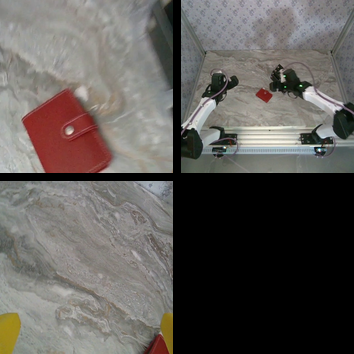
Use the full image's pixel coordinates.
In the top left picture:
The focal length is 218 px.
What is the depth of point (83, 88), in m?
0.28
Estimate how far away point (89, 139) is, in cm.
24.3
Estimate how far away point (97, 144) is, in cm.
23.9
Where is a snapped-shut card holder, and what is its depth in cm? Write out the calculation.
Location: (67, 155)
Edges: (38, 155), (96, 124)
Size in pixels = √((96 - 38)² + (155 - 124)²) = 66 px
Real size ≈ 7.9 cm
Depth = focal length × real size / size in pixels = 218 × 7.9 / 66 = 26.1 cm
